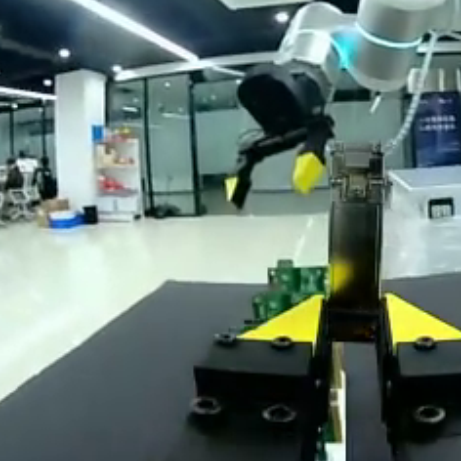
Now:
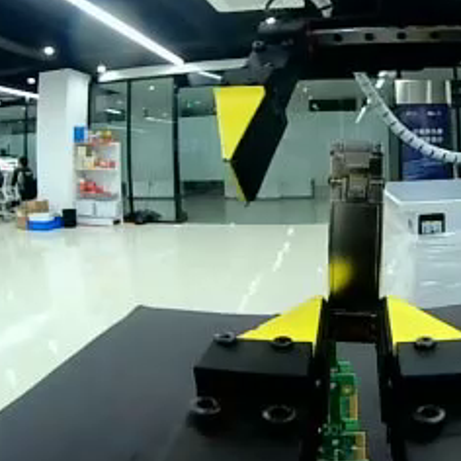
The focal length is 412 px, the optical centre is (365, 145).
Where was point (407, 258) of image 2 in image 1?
[418, 242]
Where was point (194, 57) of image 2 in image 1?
[208, 53]
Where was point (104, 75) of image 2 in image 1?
[120, 74]
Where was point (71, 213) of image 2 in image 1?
[92, 210]
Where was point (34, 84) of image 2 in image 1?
[50, 86]
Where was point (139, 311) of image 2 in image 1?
[168, 285]
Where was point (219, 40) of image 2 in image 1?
[232, 35]
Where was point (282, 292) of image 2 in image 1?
hidden
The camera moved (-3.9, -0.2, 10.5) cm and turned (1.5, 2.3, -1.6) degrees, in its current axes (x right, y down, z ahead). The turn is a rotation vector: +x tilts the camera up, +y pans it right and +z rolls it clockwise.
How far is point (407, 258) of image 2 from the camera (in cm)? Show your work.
In image 1: (418, 242)
Lens distortion: small
With the camera's turn undone = (418, 242) rotated by (-1.5, -2.3, 1.6) degrees = (399, 254)
Shift in x = 399 - 407 = -8 px, too small to triangulate
Depth ~ 235.2 cm
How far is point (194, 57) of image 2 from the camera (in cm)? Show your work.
In image 1: (208, 53)
Lens distortion: too large to triangulate
Depth ~ 565.2 cm
